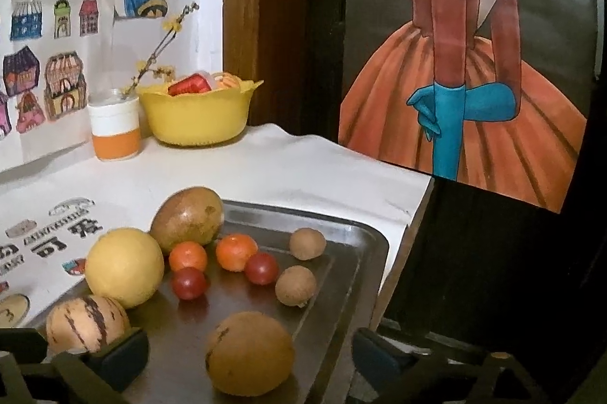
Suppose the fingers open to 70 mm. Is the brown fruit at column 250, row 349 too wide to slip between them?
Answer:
no
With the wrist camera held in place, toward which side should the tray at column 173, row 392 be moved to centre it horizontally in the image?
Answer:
right
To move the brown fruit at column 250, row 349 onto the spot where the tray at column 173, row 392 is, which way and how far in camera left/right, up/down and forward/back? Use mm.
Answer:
43 mm to the left, 32 mm down, 17 mm forward
